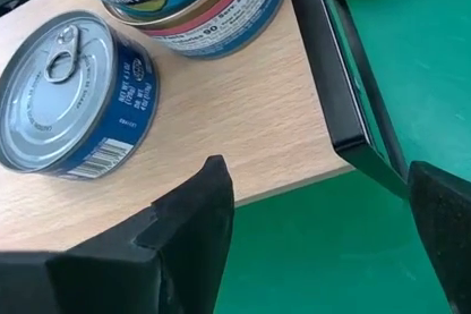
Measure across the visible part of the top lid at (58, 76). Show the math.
Real span ≈ 8.3 cm
Endpoints: (13, 168), (90, 14)
Span in the image = √((90 - 13)² + (168 - 14)²) = 172 px
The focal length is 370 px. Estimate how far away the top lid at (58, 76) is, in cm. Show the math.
Distance from the camera = focal length · real span / span in the image = 370 · 8.3 / 172 = 17.9 cm
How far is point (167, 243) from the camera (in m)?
0.06
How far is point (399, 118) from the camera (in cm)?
29.5
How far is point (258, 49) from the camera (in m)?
0.18
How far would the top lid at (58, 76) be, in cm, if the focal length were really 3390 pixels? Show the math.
Distance from the camera = focal length · real span / span in the image = 3390 · 8.3 / 172 = 163.6 cm
